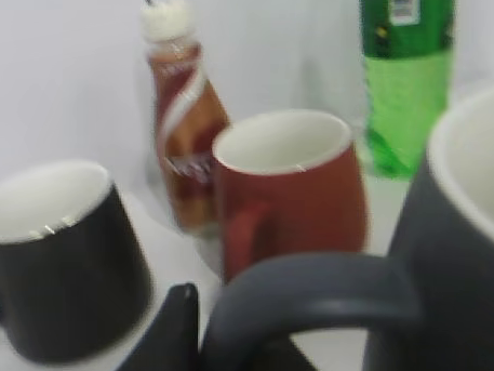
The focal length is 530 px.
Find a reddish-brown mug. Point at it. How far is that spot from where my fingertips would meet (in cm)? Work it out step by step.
Where the fingertips would meet: pixel (211, 322), depth ≈ 12.0 cm
Reddish-brown mug: pixel (289, 175), depth ≈ 26.7 cm
Forward = object depth - fingertip depth = 26.7 - 12.0 = 14.7 cm
Right of the fingertips ≈ 4.2 cm
Down from the fingertips ≈ -3.5 cm
Straight-line distance = √(forward² + right² + down²) = √(14.7² + 4.2² + (-3.5)²) = 15.7 cm
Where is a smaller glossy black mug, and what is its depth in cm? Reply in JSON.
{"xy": [55, 248], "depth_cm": 26.4}
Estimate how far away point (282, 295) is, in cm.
8.0
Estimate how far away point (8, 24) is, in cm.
37.6
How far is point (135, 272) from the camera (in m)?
0.304
